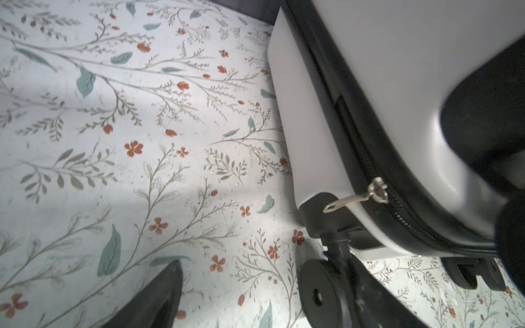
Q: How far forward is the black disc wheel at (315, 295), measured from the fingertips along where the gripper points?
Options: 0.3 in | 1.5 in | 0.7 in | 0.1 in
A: 1.5 in
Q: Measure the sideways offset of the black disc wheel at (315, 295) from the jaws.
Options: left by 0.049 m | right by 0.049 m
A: right by 0.049 m
